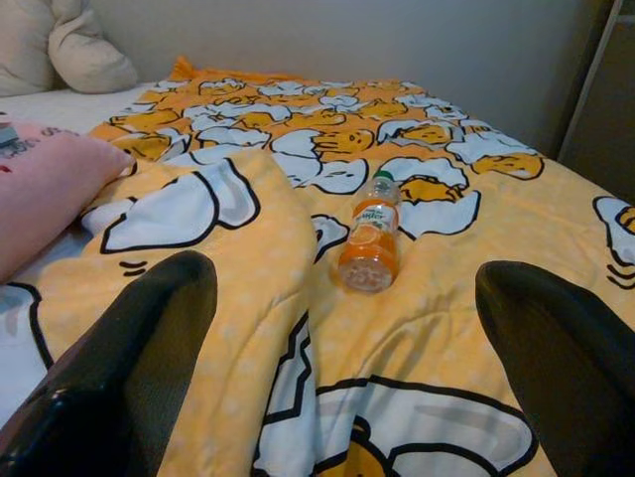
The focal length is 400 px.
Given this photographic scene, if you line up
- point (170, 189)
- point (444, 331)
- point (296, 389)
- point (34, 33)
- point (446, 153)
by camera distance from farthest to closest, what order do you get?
point (34, 33) > point (446, 153) > point (170, 189) > point (444, 331) > point (296, 389)

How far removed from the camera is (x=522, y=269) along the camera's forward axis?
9.1cm

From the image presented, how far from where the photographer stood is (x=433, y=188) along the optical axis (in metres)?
0.57

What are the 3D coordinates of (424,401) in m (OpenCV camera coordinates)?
(0.081, 0.122, 0.302)

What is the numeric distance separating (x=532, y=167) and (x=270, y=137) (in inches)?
18.18

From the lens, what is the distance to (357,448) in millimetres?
284

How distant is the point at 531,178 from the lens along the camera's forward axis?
60.8cm

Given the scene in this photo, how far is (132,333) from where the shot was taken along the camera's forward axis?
64mm

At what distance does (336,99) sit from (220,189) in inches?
28.83

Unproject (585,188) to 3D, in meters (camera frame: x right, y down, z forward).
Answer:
(0.394, -0.072, 0.591)

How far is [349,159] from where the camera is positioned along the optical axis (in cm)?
67.1

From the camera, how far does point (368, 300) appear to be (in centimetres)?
36.9

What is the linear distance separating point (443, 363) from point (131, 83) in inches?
49.36

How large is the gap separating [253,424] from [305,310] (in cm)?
9.3

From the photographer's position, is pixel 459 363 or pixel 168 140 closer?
pixel 459 363

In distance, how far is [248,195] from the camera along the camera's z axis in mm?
421

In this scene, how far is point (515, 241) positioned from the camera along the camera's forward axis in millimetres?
454

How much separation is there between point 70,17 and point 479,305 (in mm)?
1419

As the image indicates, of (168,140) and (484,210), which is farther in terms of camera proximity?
(168,140)

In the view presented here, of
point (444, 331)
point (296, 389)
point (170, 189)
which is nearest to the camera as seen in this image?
point (296, 389)

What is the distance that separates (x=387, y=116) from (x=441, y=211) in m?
0.48

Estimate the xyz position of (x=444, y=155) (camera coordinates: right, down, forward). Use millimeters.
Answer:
(220, -139, 690)

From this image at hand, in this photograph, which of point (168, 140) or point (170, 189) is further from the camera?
point (168, 140)
